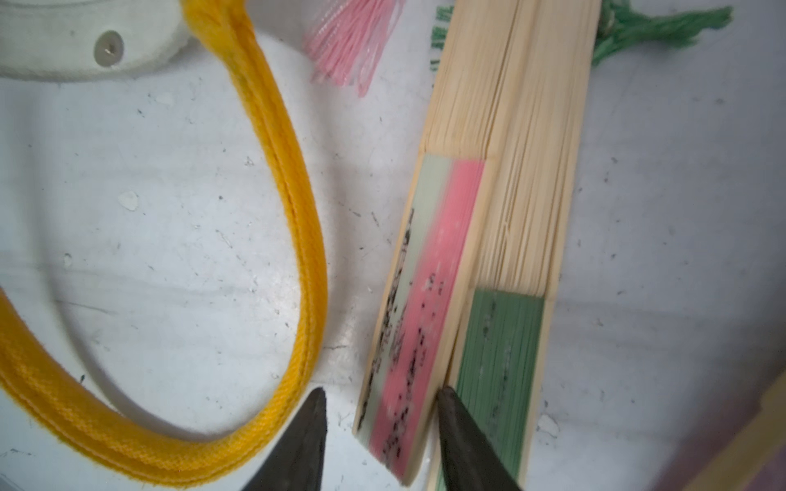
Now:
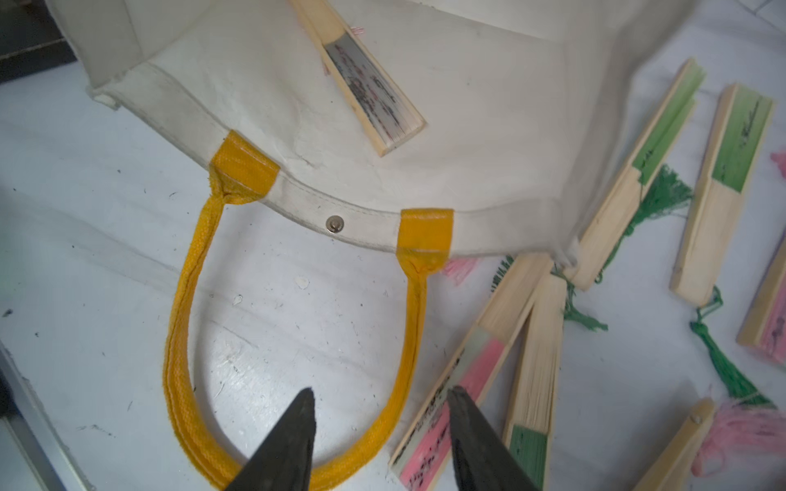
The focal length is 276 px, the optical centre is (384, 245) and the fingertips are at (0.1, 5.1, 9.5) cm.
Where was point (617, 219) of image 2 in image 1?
out of view
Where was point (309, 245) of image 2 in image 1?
[113, 135]
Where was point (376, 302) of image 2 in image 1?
[240, 183]
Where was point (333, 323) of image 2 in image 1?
[192, 244]
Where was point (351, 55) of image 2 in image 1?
out of view
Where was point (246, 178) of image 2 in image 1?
out of view
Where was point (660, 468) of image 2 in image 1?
out of view
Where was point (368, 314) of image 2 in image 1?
[235, 208]
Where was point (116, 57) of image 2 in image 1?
out of view
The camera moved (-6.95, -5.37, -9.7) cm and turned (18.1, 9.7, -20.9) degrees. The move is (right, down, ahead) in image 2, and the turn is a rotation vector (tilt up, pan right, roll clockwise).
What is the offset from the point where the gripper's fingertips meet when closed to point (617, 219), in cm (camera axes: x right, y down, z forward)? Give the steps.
Match in image 1: out of view, so can't triangulate
Depth ≈ 22.4 cm
Right of the camera ≈ 19.1 cm
Down from the camera ≈ -1.9 cm
From the fingertips = (right, down, depth) - fingertips = (19.1, -1.9, 22.4) - (0.1, 5.1, 9.5) = (19.0, -7.0, 12.9) cm
Would closing now pinch that exact spot? no
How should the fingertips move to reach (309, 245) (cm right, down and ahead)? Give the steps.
Match in image 1: (113, 135)
Lens distortion: small
Corrected for the turn = (113, 135) rotated by (-18.1, -9.7, 20.9) degrees = (100, 117)
Parallax in x = 100 - 309 = -209 px
Pixels from centre = 100 - 384 = -284 px
Depth = (focal length · move right - pixels from centre · move ahead) / parallax = (276 · (-6.95) - (-284) · (-9.7)) / (-209) = (-1918.2 - 2754.8) / (-209) = -4673 / (-209) = 22.4 cm
Right of the camera = (x - centre x) · depth / focal length = (309 - 384) · 22.4 / 276 = -6.1 cm
Down from the camera = (y - centre y) · depth / focal length = (245 - 245) · 22.4 / 276 = 0.0 cm
From the fingertips = (right, down, depth) - fingertips = (-6.1, 0.0, 22.4) - (0.1, 5.1, 9.5) = (-6.2, -5.1, 12.9) cm
Would closing now pinch that exact spot? no
